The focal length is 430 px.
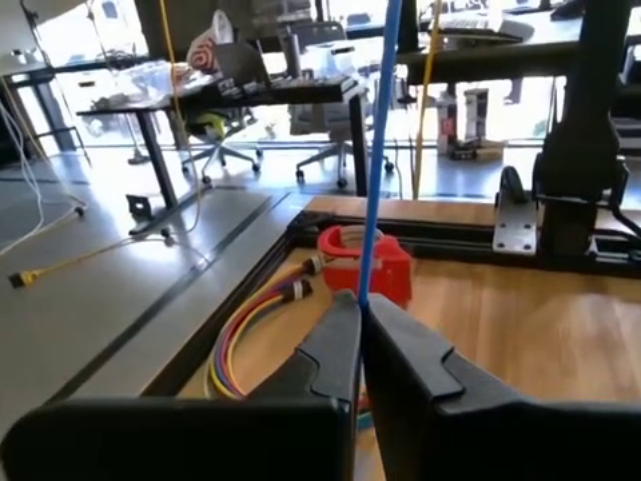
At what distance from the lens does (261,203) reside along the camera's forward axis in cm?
261.7

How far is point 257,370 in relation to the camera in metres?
0.389

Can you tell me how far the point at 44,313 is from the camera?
194.4 centimetres

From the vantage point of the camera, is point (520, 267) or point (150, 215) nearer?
point (520, 267)

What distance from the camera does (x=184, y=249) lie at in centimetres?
227.9

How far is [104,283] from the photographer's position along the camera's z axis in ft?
6.848

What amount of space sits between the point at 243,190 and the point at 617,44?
2548 millimetres

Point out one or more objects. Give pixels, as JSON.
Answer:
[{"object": "thin blue cord", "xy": [377, 148]}]

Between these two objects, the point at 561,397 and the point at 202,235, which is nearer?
the point at 561,397

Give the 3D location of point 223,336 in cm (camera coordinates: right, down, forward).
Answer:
(-9.3, 9.2, 41.3)

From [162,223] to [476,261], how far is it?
2.349 meters

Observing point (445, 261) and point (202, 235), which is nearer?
point (445, 261)

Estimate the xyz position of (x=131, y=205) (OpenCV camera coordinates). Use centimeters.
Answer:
(-120.5, -22.5, 273.1)

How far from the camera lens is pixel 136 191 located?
9.923 feet

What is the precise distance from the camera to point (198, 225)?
8.164 ft

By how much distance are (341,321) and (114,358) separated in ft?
5.894

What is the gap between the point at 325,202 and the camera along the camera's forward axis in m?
0.640

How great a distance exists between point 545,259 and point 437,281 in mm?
115
